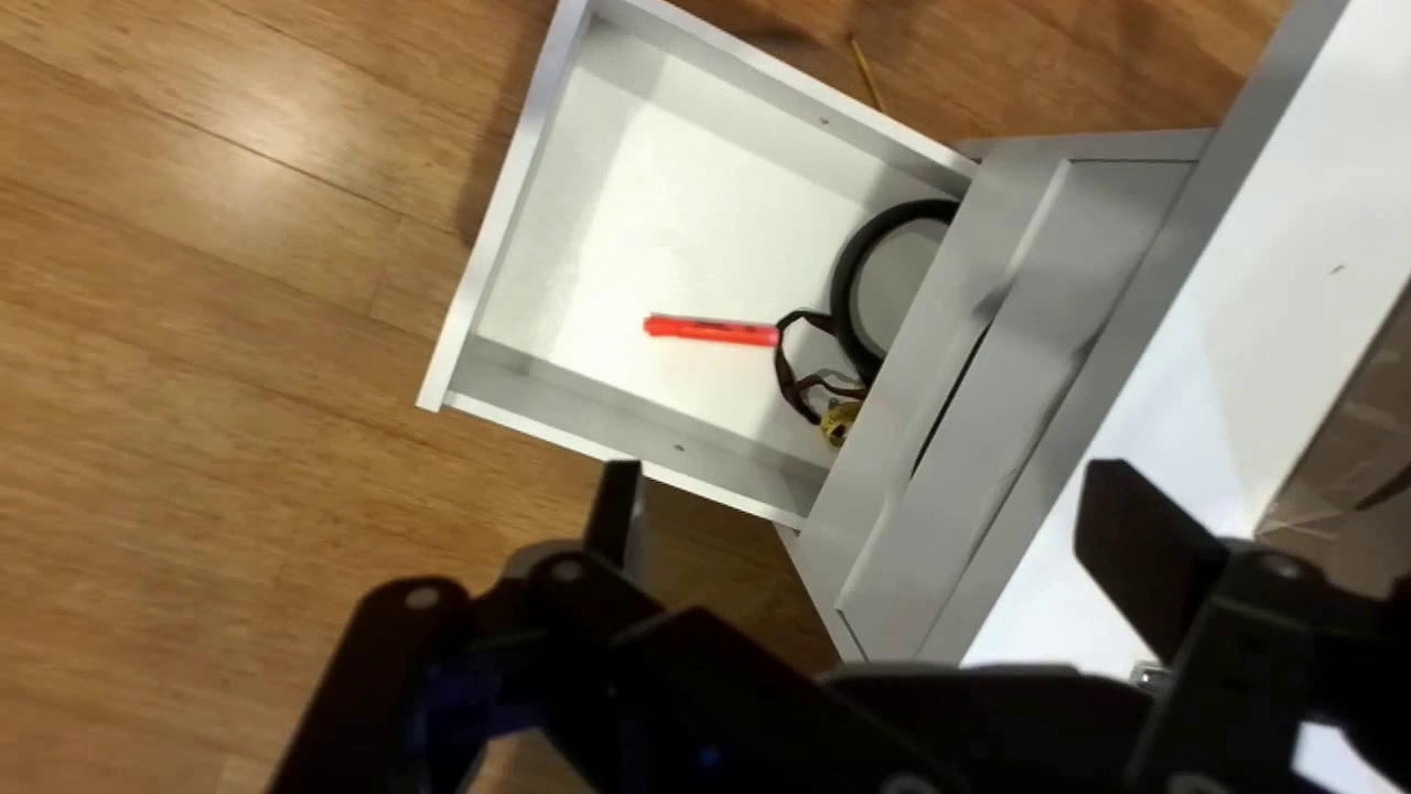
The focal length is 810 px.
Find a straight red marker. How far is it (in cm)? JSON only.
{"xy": [711, 330], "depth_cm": 72.5}
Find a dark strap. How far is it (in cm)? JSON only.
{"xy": [788, 379], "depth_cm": 74.5}
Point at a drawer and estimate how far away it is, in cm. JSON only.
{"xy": [661, 243], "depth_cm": 70.4}
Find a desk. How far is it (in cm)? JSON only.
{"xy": [1235, 398], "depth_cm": 36.5}
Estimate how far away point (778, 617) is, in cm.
124.7
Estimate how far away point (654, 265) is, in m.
0.709
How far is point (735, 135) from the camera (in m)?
0.684
